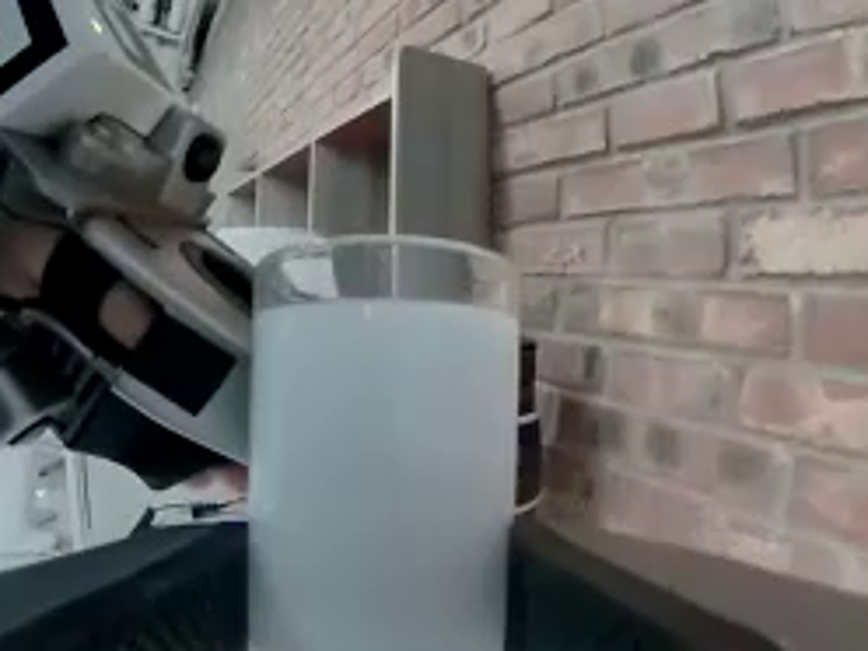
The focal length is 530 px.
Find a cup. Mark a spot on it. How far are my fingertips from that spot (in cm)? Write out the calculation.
Where the fingertips would meet: pixel (340, 518), depth ≈ 10.7 cm
Cup: pixel (386, 474), depth ≈ 8.2 cm
Forward = object depth - fingertip depth = 8.2 - 10.7 = -2.5 cm
Right of the fingertips ≈ 0.9 cm
Down from the fingertips ≈ -2.0 cm
Total distance = √(forward² + right² + down²) = √((-2.5)² + 0.9² + (-2.0)²) = 3.3 cm
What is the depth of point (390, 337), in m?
0.09
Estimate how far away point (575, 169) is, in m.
0.52
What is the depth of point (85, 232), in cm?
12.1
